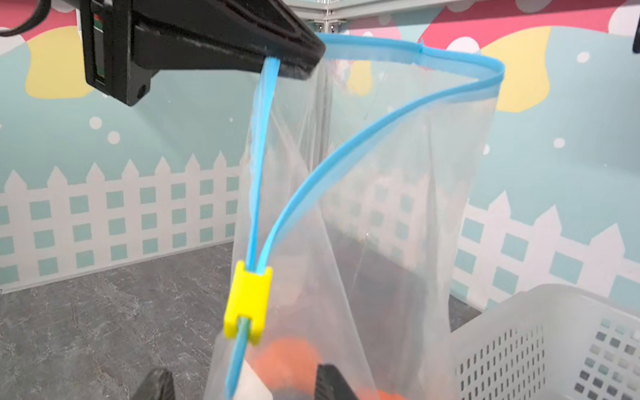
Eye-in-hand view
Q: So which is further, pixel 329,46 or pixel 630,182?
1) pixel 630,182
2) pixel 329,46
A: 1
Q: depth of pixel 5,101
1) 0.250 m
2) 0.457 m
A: 2
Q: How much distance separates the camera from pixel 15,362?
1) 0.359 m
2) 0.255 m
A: 1
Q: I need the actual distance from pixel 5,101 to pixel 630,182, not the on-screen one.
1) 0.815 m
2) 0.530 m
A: 1
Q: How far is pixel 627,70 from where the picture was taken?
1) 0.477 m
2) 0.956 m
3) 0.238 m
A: 1
